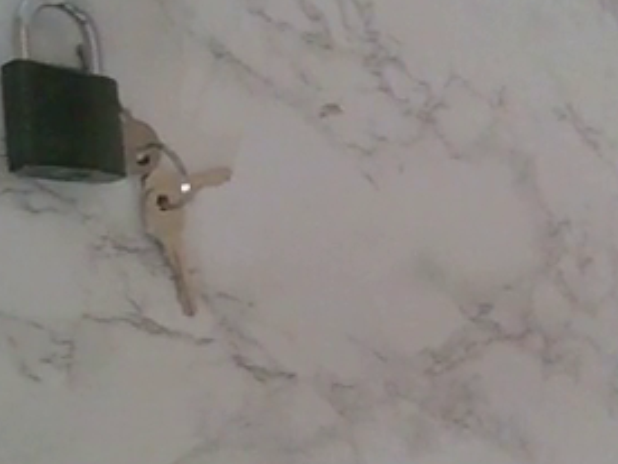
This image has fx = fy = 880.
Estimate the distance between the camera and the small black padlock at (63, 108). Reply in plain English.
From where the picture was taken, the small black padlock at (63, 108) is about 236 millimeters away.
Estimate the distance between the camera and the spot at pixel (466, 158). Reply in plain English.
From where the picture was taken, the spot at pixel (466, 158) is about 423 millimeters away.
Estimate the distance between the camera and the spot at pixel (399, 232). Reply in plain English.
From where the picture was taken, the spot at pixel (399, 232) is about 367 millimeters away.
